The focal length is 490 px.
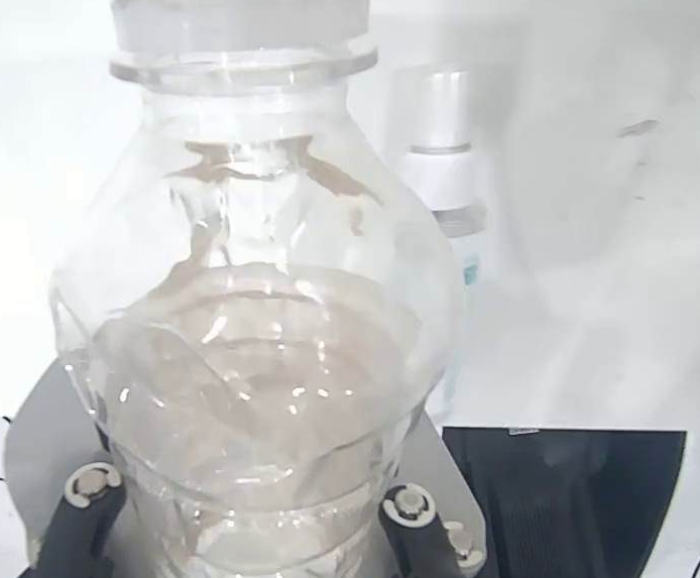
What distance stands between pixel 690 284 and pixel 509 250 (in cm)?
8.5

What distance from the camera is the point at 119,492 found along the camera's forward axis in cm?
8.3

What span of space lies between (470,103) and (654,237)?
0.329 ft

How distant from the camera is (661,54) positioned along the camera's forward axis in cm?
20.5

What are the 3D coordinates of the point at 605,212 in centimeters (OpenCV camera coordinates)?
(10.5, -3.0, 22.9)

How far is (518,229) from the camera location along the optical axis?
9.06 inches

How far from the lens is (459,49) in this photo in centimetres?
20.1

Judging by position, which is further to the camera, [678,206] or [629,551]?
[629,551]

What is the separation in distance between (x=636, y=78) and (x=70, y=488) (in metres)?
0.233

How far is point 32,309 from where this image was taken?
0.769 feet

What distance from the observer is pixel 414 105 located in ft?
0.683

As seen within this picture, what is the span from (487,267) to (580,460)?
0.647 m

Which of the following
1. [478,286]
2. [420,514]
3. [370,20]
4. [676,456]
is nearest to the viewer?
[420,514]

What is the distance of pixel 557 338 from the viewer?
253 mm

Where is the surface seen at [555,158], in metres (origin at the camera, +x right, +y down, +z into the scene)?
(0.080, -0.050, 0.219)

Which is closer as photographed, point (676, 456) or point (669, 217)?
point (669, 217)

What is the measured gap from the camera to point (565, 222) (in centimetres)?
23.0
